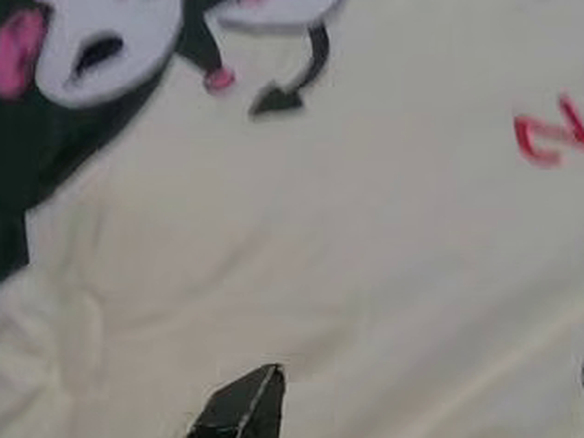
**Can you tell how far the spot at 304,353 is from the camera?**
21.7 centimeters

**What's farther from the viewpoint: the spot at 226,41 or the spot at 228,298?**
The spot at 226,41

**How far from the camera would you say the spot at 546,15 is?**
26.0 centimeters

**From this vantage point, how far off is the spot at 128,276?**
25.1 centimeters

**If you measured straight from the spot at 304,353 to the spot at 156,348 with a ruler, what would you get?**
4.9 centimeters

